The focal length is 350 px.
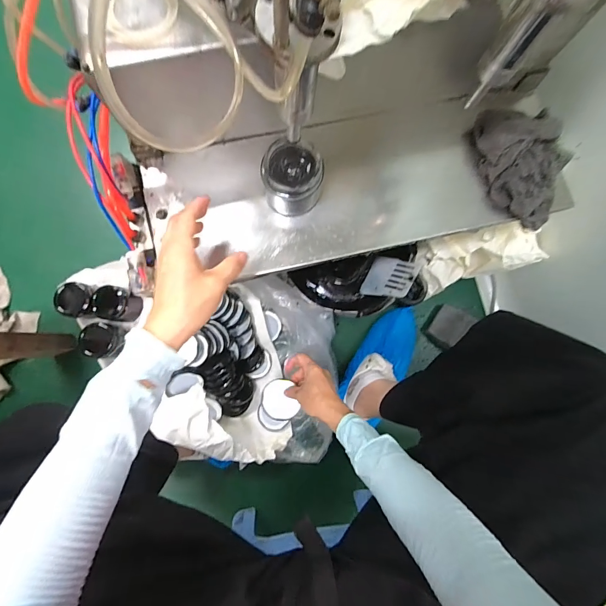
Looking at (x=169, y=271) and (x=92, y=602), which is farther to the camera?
(x=92, y=602)

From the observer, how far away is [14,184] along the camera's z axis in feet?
2.468

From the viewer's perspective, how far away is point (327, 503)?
69.2 centimetres

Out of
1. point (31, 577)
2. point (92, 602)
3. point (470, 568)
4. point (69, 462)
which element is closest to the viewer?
point (31, 577)

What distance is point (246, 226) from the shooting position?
0.436 metres

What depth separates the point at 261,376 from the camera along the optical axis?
696 millimetres

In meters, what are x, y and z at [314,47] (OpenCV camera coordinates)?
(0.007, -0.144, 0.200)

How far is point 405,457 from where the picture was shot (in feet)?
1.306

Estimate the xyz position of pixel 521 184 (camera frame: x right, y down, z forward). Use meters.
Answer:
(0.247, -0.134, 0.400)

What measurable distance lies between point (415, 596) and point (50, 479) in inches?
12.86

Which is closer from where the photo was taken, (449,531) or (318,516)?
(449,531)

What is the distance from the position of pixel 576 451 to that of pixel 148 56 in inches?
20.42

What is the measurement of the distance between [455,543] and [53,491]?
0.321 meters

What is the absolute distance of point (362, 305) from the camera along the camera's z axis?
2.210 feet

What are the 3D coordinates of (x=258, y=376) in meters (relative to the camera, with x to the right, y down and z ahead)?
(-0.087, 0.145, 0.696)

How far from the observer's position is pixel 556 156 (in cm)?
42.7

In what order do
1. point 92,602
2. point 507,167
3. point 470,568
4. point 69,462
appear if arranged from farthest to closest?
point 507,167, point 92,602, point 470,568, point 69,462

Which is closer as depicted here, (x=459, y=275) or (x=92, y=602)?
(x=92, y=602)

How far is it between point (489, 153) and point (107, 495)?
517mm

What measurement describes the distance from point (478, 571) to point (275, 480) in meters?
0.496

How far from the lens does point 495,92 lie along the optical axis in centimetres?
46.2

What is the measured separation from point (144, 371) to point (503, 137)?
447 millimetres

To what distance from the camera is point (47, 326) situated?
734 millimetres
